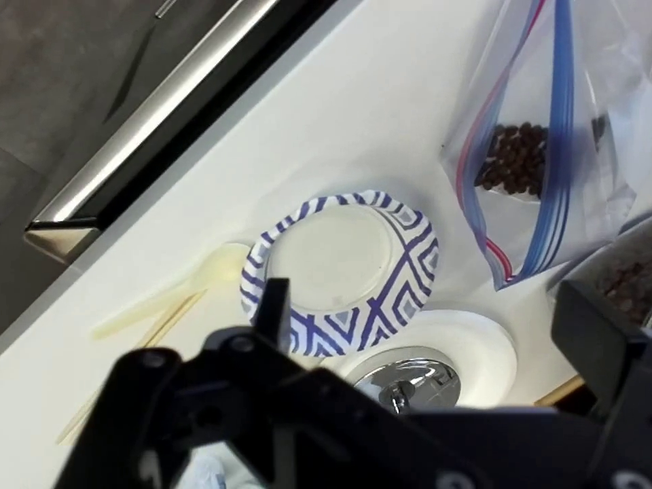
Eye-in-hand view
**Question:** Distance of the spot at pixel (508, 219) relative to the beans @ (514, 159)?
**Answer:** Approx. 5.7 cm.

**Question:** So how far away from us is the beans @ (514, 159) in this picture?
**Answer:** Approx. 37.9 cm.

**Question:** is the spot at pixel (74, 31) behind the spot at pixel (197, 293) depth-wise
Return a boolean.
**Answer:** True

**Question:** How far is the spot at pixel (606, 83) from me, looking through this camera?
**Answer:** Approx. 36.0 cm.

